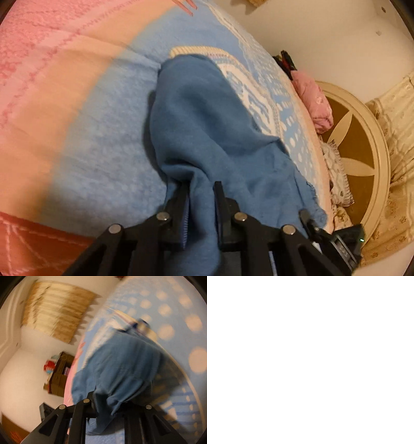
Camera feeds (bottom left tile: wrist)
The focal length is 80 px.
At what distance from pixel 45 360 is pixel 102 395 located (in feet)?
9.270

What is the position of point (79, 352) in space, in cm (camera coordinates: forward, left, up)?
(52.6, 17.4, 8.7)

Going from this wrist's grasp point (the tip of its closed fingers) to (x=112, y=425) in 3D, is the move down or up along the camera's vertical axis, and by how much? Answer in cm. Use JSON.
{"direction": "down", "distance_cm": 6.6}

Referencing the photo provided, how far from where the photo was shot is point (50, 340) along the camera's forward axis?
6.146 feet

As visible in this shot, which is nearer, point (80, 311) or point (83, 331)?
point (80, 311)

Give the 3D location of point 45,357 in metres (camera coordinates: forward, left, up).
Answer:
(2.149, 2.018, 0.250)

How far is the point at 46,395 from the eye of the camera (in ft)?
5.175

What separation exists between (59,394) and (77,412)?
6.789 ft

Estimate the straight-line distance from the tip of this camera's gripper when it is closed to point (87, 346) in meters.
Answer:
0.300

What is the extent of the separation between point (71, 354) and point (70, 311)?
1329mm

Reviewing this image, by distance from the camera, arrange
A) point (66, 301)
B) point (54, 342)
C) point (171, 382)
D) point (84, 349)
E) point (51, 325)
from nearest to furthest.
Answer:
point (171, 382) < point (84, 349) < point (66, 301) < point (51, 325) < point (54, 342)

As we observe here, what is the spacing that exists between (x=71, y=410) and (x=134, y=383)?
6.9 cm

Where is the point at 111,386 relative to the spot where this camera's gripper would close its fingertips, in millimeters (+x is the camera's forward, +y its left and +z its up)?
(-53, -6, 15)

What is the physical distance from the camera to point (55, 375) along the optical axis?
1.536 m

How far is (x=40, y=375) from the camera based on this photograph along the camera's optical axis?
176.9 cm

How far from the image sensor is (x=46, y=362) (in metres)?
1.958

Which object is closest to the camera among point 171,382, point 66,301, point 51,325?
point 171,382

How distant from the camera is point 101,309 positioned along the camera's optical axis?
2.015ft

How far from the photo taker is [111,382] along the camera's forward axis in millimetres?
78

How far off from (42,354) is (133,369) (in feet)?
9.817

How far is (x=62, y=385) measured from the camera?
1.517 m

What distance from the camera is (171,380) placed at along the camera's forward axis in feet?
0.219

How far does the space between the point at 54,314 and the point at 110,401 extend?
2202 millimetres

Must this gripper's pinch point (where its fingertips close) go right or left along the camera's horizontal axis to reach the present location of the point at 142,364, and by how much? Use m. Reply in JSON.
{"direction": "right", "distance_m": 0.038}

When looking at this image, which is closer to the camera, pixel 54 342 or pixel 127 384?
pixel 127 384

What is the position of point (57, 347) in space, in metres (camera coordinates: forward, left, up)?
(2.080, 1.416, 0.522)

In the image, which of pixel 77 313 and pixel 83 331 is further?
pixel 83 331
